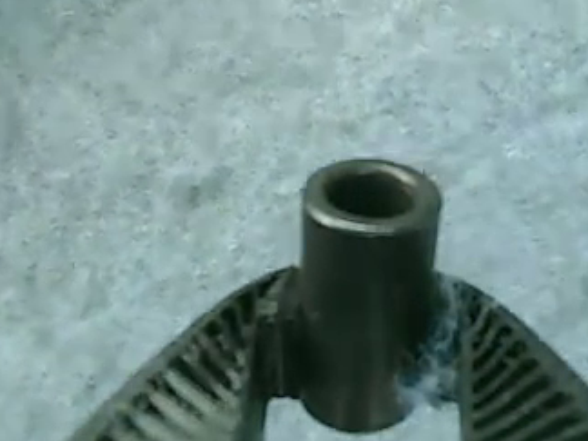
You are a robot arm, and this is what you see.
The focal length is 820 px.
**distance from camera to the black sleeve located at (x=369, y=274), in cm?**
10.5

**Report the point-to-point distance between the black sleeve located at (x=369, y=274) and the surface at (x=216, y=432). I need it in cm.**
2.6

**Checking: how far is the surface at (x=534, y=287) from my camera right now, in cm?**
18.0

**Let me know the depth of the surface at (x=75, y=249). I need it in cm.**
23.3

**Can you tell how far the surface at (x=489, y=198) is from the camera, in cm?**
18.8

